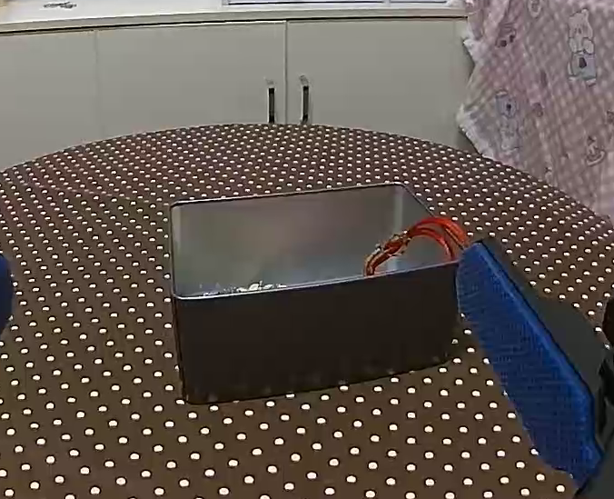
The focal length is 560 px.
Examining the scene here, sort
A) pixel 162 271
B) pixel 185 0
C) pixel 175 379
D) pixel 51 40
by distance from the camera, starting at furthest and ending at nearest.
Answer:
pixel 185 0, pixel 51 40, pixel 162 271, pixel 175 379

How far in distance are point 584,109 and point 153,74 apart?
2.677 feet

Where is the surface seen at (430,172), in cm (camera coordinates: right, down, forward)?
(11.4, -6.7, 50.6)

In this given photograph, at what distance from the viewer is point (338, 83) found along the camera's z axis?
111.0cm

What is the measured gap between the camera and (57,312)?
315mm

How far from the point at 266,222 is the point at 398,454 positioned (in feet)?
0.502

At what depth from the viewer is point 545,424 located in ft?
0.273

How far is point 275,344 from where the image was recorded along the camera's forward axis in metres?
0.256

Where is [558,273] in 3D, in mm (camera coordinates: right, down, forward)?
(173, 25, 363)

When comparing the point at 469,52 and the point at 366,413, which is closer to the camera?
the point at 366,413

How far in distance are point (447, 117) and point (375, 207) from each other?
943 mm

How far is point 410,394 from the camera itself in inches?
10.96

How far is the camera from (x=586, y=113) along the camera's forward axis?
0.888 meters

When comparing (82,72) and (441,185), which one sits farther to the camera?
(82,72)

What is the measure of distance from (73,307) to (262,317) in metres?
0.142

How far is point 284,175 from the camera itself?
1.639 feet

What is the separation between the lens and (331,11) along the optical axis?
1034 mm

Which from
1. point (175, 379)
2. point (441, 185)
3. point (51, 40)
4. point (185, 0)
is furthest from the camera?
point (185, 0)

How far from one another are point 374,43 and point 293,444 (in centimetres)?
98.5

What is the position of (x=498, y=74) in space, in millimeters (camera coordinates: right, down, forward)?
(418, -350, 1115)

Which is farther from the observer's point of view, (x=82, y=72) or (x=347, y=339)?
(x=82, y=72)

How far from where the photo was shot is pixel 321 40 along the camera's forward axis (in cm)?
105.7

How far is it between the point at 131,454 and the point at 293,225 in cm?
16.1
